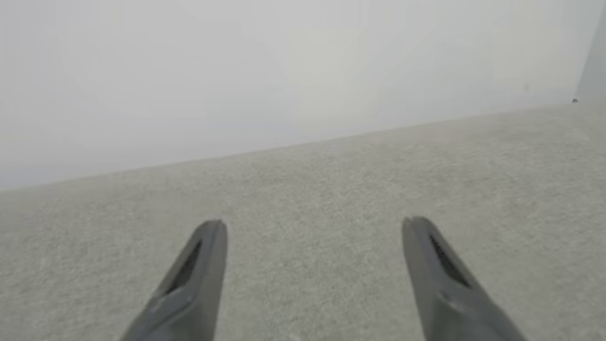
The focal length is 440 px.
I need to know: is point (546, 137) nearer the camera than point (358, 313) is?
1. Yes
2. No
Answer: 2
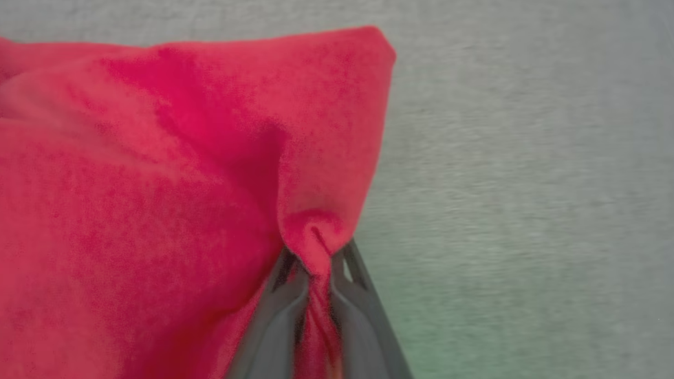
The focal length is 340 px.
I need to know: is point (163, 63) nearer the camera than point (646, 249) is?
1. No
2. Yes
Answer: 2
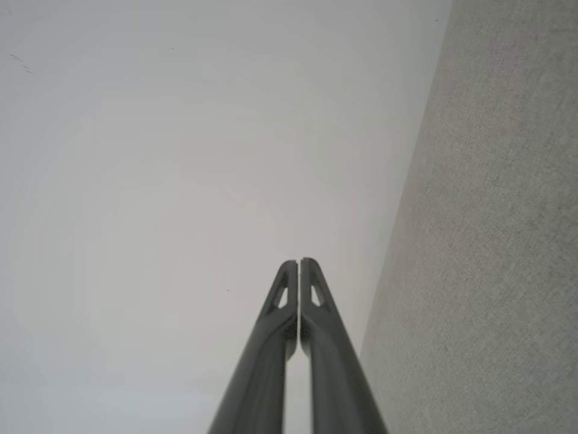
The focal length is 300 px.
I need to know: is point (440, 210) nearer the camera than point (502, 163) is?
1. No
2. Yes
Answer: 1
